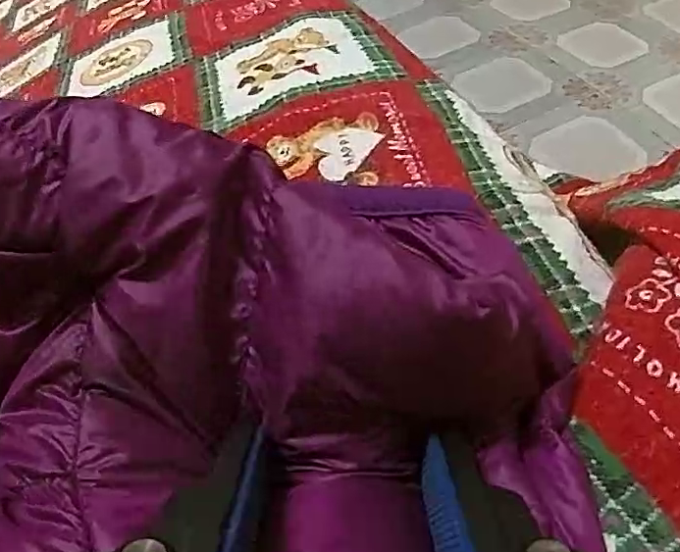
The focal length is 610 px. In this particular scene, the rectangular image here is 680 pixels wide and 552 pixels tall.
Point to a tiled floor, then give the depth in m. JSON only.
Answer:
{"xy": [532, 3], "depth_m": 1.504}

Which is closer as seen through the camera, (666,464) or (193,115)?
(666,464)

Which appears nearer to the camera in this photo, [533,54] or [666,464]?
[666,464]

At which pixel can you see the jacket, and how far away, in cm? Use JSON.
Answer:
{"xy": [100, 248], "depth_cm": 12.5}

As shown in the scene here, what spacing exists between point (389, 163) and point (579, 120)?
42.70 inches

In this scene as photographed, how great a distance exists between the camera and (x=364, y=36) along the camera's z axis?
0.292 m

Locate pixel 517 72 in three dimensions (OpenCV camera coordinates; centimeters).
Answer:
(40.9, -47.3, 130.8)

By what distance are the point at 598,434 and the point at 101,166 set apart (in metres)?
0.121

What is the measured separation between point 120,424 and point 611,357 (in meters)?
0.110

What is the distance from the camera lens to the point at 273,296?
115mm

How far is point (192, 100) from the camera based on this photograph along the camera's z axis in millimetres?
294

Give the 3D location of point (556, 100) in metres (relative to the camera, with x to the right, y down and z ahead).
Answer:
(0.465, -0.379, 1.210)

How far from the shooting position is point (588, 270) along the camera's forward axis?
170mm

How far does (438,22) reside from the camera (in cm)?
154.7

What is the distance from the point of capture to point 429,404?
0.111m

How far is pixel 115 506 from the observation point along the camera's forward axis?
112mm

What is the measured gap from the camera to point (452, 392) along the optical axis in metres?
0.110

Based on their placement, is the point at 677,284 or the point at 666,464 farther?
the point at 677,284
